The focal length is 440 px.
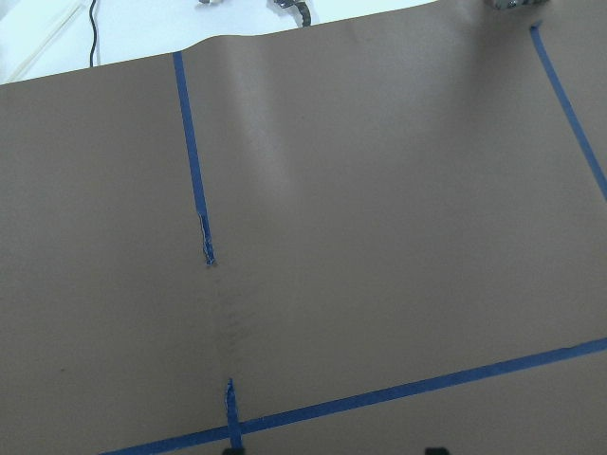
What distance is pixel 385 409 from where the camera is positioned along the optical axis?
1.257 ft

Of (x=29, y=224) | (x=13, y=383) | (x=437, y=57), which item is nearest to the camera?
(x=13, y=383)

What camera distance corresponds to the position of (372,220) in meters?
0.437

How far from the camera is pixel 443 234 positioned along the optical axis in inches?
16.95

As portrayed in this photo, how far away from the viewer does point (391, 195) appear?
44.5 cm

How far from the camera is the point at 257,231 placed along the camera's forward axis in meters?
0.436

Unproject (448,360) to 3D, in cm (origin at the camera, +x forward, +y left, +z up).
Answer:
(39.4, -12.9, -11.7)

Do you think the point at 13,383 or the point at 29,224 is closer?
the point at 13,383

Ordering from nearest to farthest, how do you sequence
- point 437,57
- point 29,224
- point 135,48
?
point 29,224
point 437,57
point 135,48

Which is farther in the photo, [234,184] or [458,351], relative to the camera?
[234,184]

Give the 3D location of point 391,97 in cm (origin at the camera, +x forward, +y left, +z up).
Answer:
(48.0, -9.5, 14.5)

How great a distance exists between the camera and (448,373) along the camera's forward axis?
39.1 cm

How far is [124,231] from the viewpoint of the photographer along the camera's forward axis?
439mm

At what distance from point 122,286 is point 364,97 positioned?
317 mm

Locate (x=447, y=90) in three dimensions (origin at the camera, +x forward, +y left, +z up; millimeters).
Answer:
(481, -156, 152)

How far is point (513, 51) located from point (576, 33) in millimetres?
77

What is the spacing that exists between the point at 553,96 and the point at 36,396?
59.3cm

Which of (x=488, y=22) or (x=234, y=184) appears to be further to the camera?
(x=488, y=22)

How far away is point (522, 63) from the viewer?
0.489 meters

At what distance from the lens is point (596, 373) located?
38.7cm

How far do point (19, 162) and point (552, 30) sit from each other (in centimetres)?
60.4

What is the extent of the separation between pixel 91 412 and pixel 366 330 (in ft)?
0.834

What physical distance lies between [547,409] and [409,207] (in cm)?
21.5
